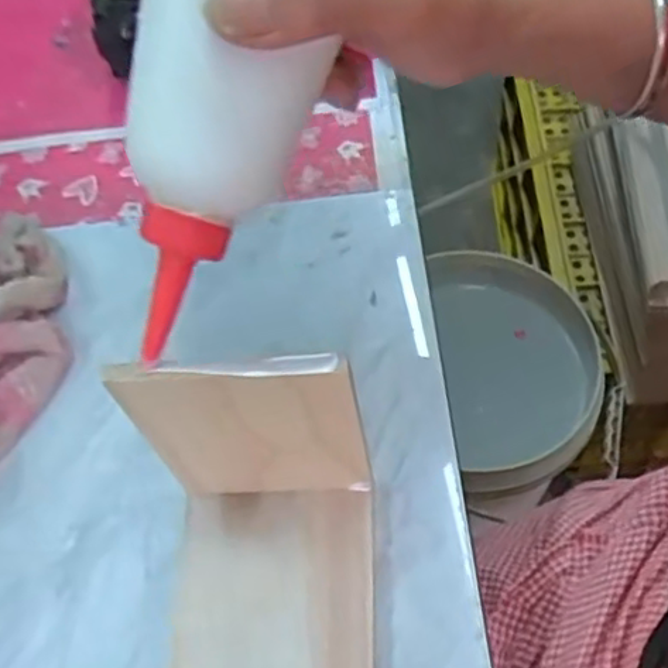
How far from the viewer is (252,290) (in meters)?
0.44

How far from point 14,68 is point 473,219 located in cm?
93.0

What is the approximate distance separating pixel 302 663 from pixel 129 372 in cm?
15.0

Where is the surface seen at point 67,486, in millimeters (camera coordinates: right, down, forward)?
(-128, 76, 403)

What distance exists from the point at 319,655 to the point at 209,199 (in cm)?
20.1

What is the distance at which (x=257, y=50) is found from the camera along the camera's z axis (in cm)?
25.3

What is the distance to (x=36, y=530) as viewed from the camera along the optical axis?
0.39 meters

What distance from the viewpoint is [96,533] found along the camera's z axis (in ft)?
1.28

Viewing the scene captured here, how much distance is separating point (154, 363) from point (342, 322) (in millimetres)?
160

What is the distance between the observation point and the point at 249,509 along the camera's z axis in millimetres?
378

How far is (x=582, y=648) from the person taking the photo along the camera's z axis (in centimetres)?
33.3

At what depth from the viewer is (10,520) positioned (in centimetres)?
39.5

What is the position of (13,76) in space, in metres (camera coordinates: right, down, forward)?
(-0.212, -0.171, 0.595)

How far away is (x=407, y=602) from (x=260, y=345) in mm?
155

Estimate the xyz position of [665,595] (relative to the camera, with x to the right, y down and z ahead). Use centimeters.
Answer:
(14.6, 11.5, 32.2)

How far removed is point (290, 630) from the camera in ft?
1.14

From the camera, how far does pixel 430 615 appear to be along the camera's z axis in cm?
34.8
